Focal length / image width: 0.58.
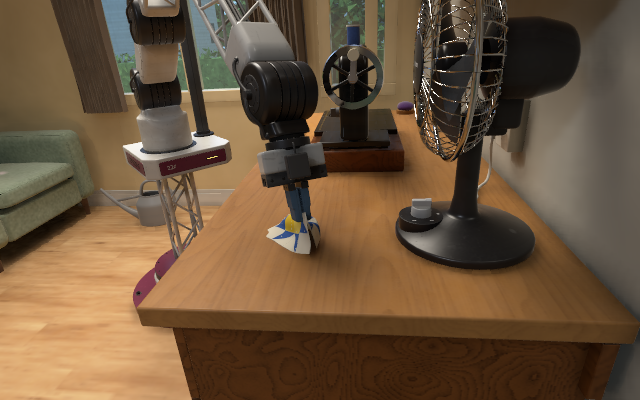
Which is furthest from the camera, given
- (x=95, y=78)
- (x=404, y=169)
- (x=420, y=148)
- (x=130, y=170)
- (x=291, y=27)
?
(x=130, y=170)

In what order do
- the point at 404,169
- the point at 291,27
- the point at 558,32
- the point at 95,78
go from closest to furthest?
1. the point at 558,32
2. the point at 404,169
3. the point at 291,27
4. the point at 95,78

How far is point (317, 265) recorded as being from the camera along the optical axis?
55.2cm

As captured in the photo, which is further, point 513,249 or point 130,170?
point 130,170

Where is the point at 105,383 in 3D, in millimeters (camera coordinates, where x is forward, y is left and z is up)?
(1311, 748, -640)

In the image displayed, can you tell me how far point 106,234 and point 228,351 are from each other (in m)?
2.201

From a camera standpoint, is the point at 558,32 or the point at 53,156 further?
the point at 53,156

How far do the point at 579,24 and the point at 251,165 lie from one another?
217.6 cm

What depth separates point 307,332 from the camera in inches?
19.53

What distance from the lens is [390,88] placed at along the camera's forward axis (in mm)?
2242

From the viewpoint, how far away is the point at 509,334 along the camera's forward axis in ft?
1.437

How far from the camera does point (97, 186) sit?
8.999 ft

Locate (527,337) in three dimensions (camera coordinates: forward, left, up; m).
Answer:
(0.437, -0.241, -0.160)

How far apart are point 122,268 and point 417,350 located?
191.0 cm

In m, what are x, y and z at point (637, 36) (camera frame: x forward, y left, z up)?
(0.422, -0.356, 0.183)

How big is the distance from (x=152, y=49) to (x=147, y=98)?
234mm

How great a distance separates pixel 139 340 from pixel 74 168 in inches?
60.05

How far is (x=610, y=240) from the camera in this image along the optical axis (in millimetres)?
470

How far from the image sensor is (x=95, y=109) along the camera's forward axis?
2.398 meters

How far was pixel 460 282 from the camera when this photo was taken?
0.497m

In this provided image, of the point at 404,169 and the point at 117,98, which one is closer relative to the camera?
the point at 404,169

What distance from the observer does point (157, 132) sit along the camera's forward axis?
1.395 metres

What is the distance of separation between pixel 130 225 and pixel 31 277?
61.7 centimetres
